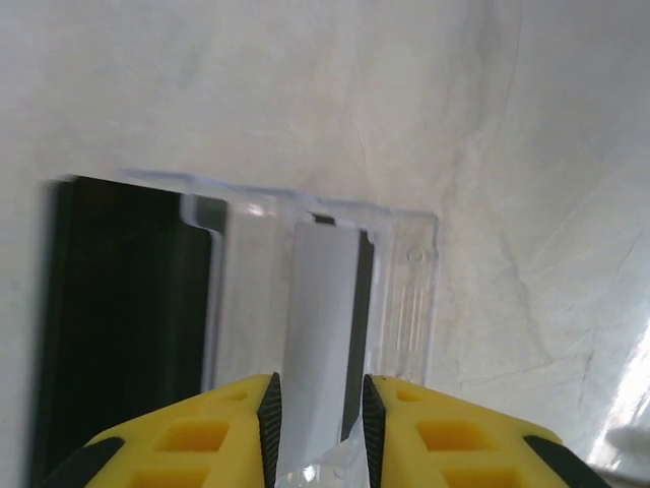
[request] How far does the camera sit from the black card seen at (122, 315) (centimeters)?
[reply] roughly 11.0 centimeters
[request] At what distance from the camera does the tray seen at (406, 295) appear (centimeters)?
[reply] roughly 19.5 centimeters
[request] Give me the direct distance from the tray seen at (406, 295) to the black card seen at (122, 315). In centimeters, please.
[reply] roughly 13.0 centimeters
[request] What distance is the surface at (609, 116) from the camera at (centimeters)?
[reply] roughly 17.8 centimeters
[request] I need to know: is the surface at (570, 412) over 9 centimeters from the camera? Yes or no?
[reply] yes
